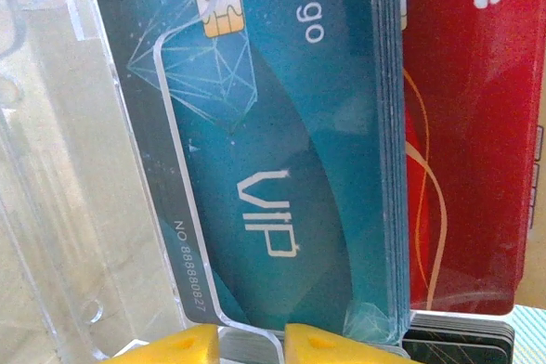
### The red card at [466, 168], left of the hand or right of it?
Right.

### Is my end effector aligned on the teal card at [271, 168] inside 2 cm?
No.

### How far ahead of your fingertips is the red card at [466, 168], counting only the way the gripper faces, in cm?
About 0.8 cm.

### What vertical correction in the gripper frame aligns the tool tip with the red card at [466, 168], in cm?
4.4 cm up.

